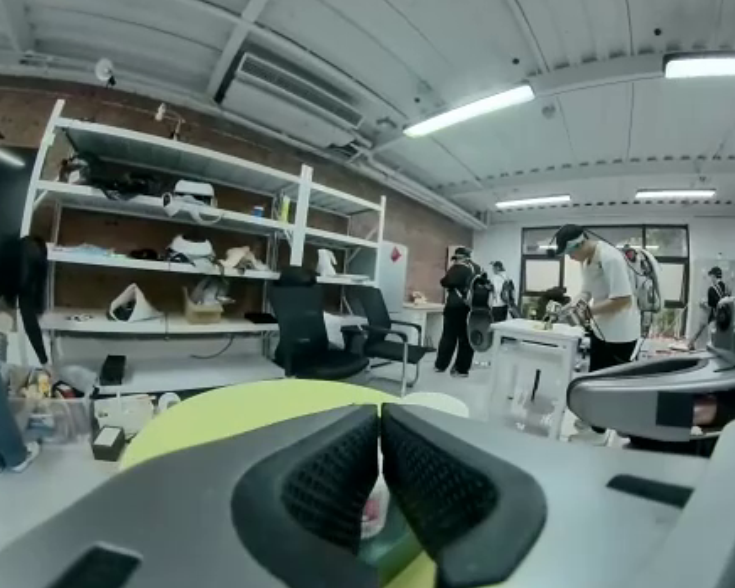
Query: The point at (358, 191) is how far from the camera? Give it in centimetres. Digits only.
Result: 348
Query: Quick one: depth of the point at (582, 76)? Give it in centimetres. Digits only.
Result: 127
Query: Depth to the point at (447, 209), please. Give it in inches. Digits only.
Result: 188
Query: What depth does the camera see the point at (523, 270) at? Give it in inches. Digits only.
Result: 223
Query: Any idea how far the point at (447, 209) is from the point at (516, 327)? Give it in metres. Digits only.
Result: 3.66
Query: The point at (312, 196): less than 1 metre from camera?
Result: No.
